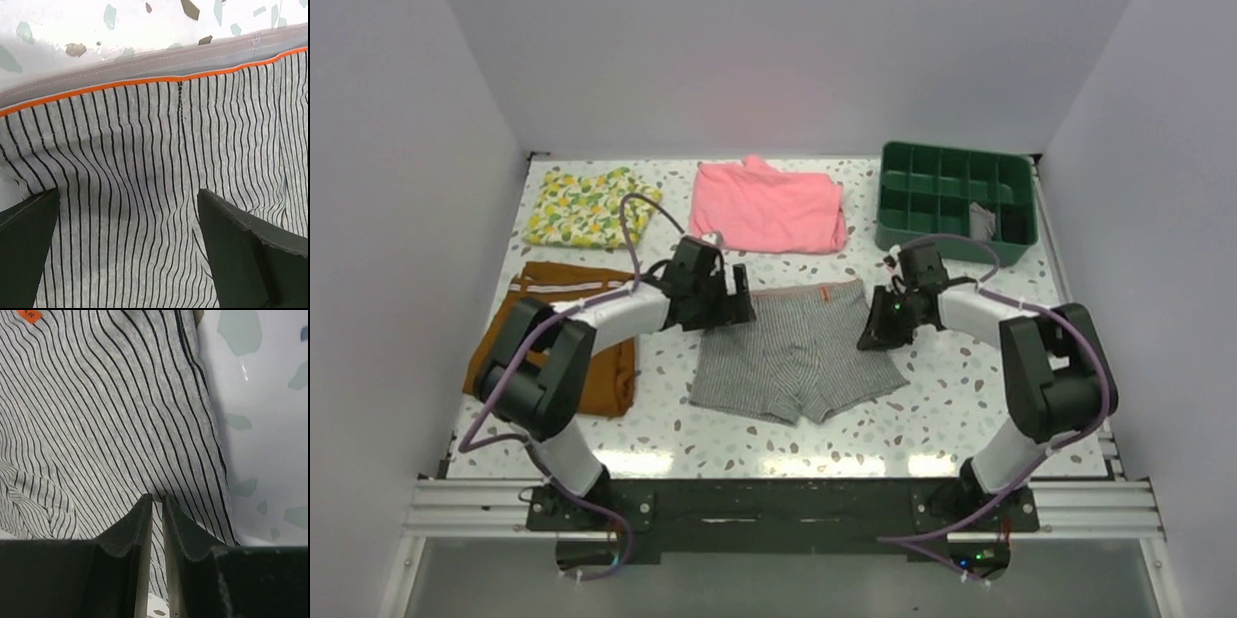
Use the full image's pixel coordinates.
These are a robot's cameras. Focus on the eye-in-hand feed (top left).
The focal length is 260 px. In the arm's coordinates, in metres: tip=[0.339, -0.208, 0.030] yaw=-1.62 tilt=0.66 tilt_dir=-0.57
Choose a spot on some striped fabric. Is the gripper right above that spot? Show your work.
Striped fabric: at (144, 137)
Spot straight below the gripper: (121, 186)
Gap right in the image ~ 0.015 m
Gap up in the image ~ 0.031 m
Image right, in the arm's axes = (cos(yaw), sin(yaw)) = (cos(-1.62), sin(-1.62)) = (-0.049, -0.999)
Image up, in the arm's axes = (-sin(yaw), cos(yaw)) = (0.999, -0.049)
Move = gap right * image right + gap up * image up = 0.015 * (-0.049, -0.999) + 0.031 * (0.999, -0.049) = (0.030, -0.017) m
Target = tip + move = (0.339, -0.208) + (0.030, -0.017) = (0.369, -0.225) m
Length of the move = sqrt(0.030**2 + (-0.017)**2) = 0.034 m
Lined up (within 0.02 m)? 0.034 >= 0.02, so no
